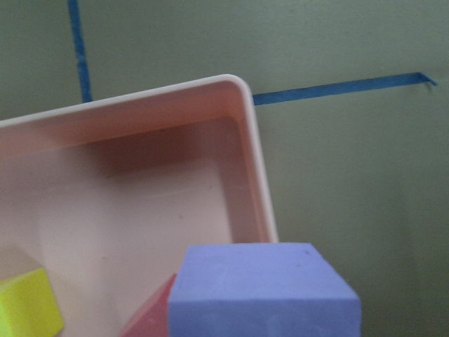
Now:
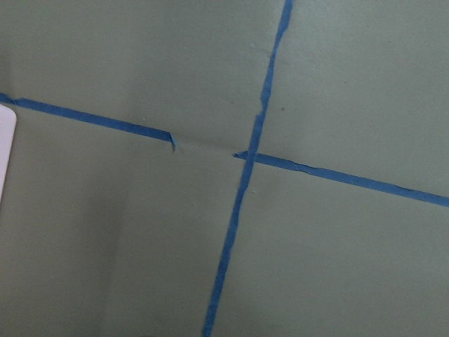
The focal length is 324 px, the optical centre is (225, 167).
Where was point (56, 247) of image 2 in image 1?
[335, 246]
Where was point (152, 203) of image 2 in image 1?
[427, 159]
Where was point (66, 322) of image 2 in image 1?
[377, 323]
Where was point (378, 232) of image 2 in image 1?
out of view
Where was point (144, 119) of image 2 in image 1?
[382, 68]
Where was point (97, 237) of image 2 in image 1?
[378, 219]
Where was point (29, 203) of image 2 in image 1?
[287, 209]
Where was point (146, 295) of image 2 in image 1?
out of view
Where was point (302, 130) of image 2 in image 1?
out of view
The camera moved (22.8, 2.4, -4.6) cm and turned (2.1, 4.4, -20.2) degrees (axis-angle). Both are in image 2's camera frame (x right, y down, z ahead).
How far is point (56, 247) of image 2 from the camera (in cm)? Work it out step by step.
Match in image 1: (335, 246)
Lens distortion: small
Corrected for the turn = (335, 246) rotated by (-2.1, -4.4, 20.2) degrees = (274, 286)
Disparity in x = 274 - 56 = 218 px
Pixels from centre = 274 - 225 = 49 px
Depth = (focal length × move right - pixels from centre × move ahead) / disparity = (324 × 22.8 - 49 × (-4.6)) / 218 = (7387.2 - (-225.4)) / 218 = 7612.6 / 218 = 34.9 cm
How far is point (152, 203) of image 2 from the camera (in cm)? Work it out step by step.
Match in image 1: (427, 159)
Lens distortion: small
Corrected for the turn = (427, 159) rotated by (-2.1, -4.4, 20.2) degrees = (384, 234)
Disparity in x = 384 - 152 = 232 px
Pixels from centre = 384 - 225 = 159 px
Depth = (focal length × move right - pixels from centre × move ahead) / disparity = (324 × 22.8 - 159 × (-4.6)) / 232 = (7387.2 - (-731.4)) / 232 = 8118.6 / 232 = 35.0 cm
